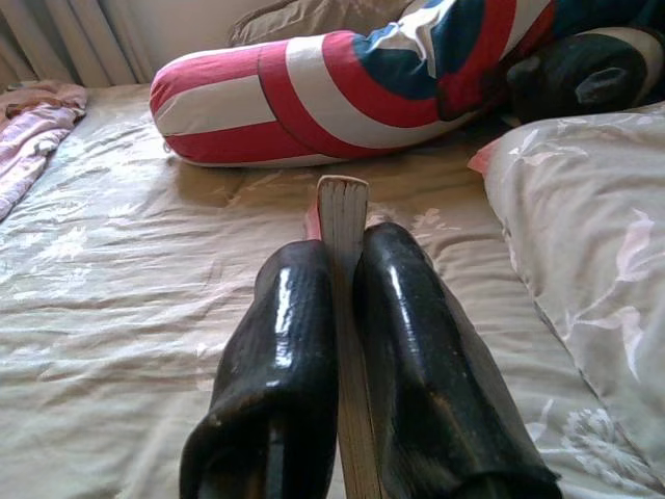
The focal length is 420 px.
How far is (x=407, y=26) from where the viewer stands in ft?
2.104

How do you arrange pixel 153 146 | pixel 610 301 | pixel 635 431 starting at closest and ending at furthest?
pixel 635 431, pixel 610 301, pixel 153 146

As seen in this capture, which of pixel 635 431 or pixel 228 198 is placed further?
pixel 228 198

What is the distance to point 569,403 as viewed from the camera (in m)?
0.324

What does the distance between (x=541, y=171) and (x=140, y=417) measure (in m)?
0.481

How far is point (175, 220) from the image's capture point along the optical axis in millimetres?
658

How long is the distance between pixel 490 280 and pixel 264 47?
0.506 m

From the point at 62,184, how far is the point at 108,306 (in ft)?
1.433

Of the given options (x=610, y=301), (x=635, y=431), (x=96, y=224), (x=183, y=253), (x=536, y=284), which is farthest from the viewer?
(x=96, y=224)

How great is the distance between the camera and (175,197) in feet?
2.365

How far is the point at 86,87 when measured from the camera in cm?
141.7

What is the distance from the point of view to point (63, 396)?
0.403 m

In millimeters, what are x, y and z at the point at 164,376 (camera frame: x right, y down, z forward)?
(-162, 129, 409)

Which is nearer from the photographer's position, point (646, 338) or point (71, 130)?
point (646, 338)

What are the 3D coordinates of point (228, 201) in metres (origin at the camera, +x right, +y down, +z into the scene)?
(-0.167, -0.073, 0.686)

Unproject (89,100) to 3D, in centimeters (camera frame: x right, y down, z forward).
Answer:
(-72.1, -43.8, 124.8)

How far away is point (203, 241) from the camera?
1.972 ft

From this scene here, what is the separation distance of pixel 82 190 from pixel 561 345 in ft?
2.653

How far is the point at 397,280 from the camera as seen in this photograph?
72mm

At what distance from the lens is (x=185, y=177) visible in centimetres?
77.6

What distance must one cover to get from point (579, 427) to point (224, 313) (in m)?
0.352

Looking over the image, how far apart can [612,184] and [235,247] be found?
44.9 centimetres
